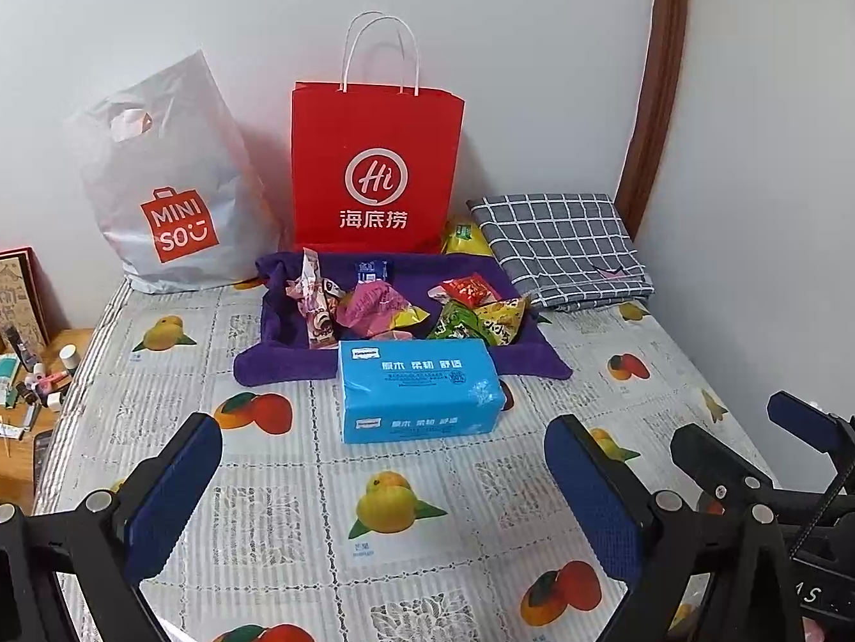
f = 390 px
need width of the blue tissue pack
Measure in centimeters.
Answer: 9.8 centimeters
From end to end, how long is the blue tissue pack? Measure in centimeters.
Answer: 15.0 centimeters
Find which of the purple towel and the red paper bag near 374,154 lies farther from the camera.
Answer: the red paper bag
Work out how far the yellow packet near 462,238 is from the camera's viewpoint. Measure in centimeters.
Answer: 61.9 centimeters
